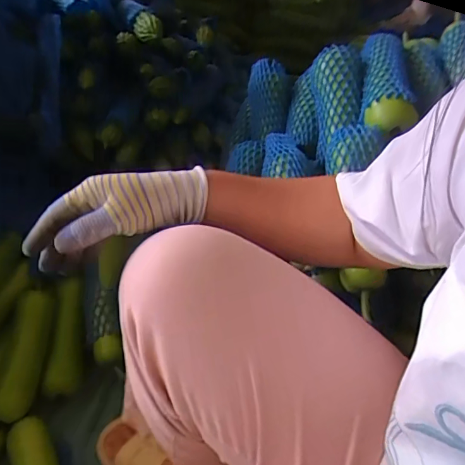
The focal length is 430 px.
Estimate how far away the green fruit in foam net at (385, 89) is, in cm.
70.2
